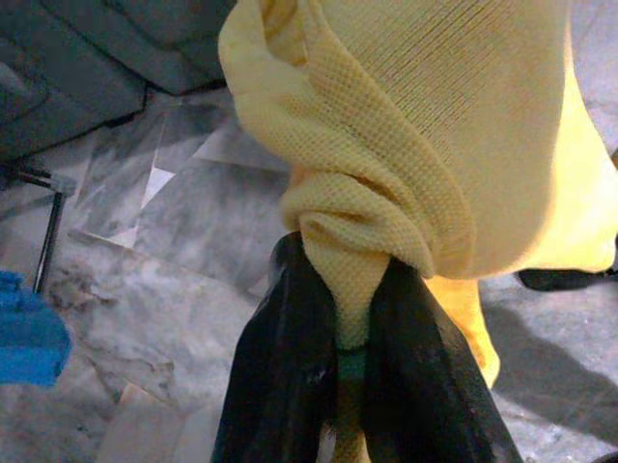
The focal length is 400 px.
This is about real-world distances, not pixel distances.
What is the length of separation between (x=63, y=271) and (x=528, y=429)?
4.031 ft

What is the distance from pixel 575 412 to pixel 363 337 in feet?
2.284

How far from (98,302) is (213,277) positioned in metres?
0.377

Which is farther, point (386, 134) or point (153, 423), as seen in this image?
point (153, 423)

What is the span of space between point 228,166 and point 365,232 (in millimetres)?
1012

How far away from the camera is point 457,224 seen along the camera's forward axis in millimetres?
76

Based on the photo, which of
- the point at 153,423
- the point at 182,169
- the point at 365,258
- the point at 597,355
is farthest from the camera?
the point at 182,169

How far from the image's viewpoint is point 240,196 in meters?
0.987

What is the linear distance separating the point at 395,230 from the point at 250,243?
2.879 feet

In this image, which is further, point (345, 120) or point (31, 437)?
point (31, 437)

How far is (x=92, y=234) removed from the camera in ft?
3.809

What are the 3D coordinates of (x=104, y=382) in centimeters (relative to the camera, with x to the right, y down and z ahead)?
(-51.8, 38.0, 97.1)

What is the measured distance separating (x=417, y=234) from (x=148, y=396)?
39.80 inches

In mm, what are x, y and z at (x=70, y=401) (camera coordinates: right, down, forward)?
(-615, 438, 992)

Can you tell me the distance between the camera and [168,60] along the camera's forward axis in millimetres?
1023

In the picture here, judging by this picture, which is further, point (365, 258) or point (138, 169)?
point (138, 169)

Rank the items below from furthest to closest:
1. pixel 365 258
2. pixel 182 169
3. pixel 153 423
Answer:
pixel 182 169 > pixel 153 423 > pixel 365 258

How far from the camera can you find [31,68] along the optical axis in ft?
3.307

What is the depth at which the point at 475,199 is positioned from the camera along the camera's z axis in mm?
84

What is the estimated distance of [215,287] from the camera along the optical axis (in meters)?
0.929

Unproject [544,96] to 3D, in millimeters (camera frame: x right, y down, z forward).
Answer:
(55, -32, 92)

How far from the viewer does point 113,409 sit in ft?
3.073

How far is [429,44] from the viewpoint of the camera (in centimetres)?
7.5
